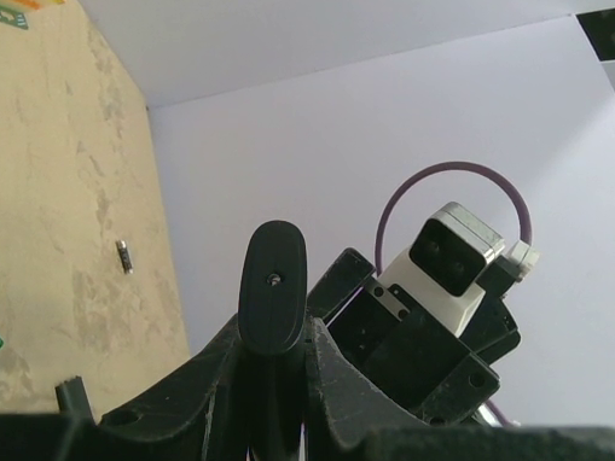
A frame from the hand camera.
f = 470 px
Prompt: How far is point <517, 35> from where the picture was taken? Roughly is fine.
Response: 97 centimeters.

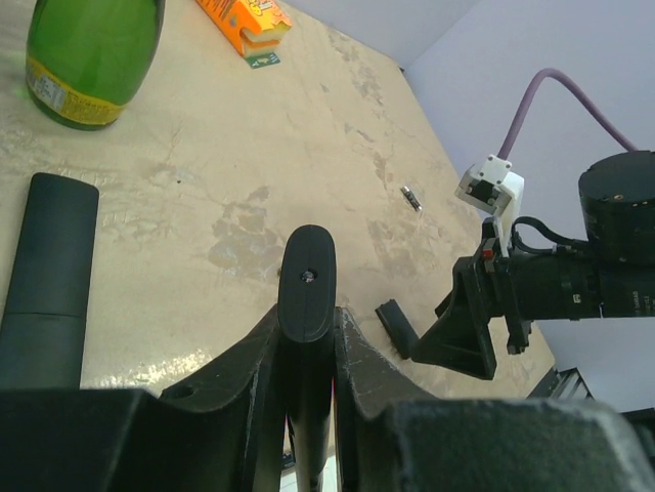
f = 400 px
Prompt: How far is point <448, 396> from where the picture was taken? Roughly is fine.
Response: 45 centimeters.

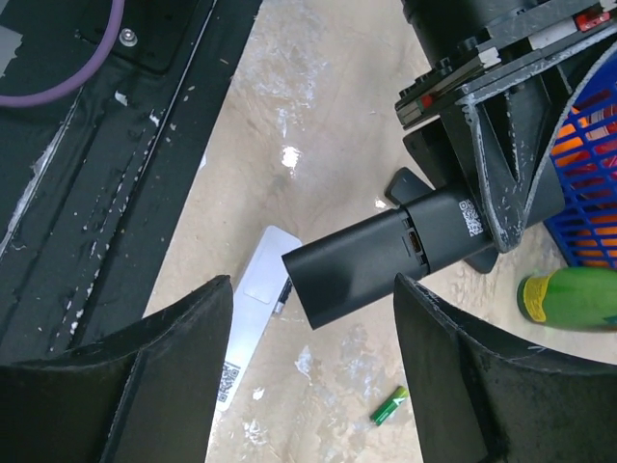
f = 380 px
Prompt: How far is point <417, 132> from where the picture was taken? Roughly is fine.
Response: 21 centimeters.

